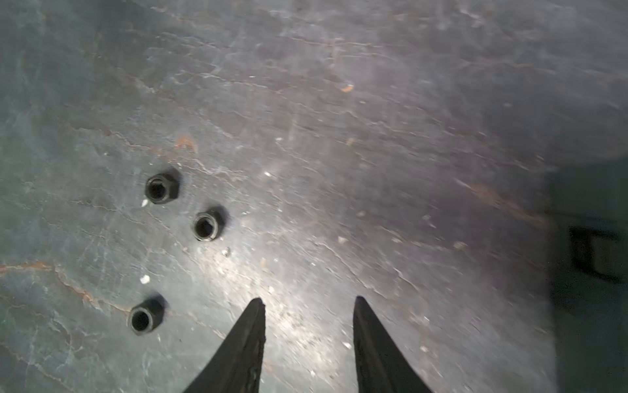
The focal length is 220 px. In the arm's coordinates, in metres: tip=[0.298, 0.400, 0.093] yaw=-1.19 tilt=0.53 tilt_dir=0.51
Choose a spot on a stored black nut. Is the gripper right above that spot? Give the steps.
Stored black nut: at (147, 314)
Where the gripper would land: (314, 263)
Error right in the image ~ -0.129 m
Error up in the image ~ -0.037 m
Image right, in the arm's axes = (cos(yaw), sin(yaw)) = (cos(-1.19), sin(-1.19)) = (0.372, -0.928)
Image up, in the arm's axes = (-sin(yaw), cos(yaw)) = (0.928, 0.372)
Move = error right * image right + error up * image up = -0.129 * (0.372, -0.928) + (-0.037) * (0.928, 0.372) = (-0.082, 0.106) m
Target = tip + move = (0.298, 0.400) + (-0.082, 0.106) = (0.216, 0.506) m
Distance to move = sqrt((-0.082)**2 + 0.106**2) = 0.134 m
Lined up (within 0.02 m)? 0.134 >= 0.02, so no
